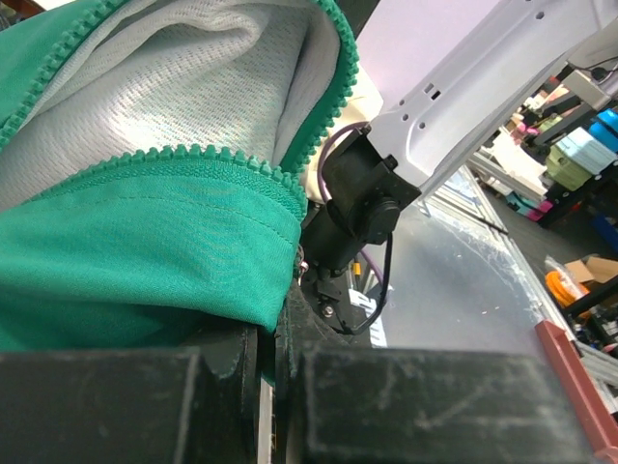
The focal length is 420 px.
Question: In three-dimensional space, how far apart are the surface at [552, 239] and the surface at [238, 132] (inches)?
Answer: I get 192.1 in.

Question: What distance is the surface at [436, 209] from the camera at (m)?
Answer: I'd estimate 0.823 m.

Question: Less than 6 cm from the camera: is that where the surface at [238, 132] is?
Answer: No.

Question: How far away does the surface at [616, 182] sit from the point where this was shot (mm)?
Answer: Maybe 4402 mm.

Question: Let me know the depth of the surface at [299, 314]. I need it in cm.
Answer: About 10.3 cm.

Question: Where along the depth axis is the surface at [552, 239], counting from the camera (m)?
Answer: 4.347 m.

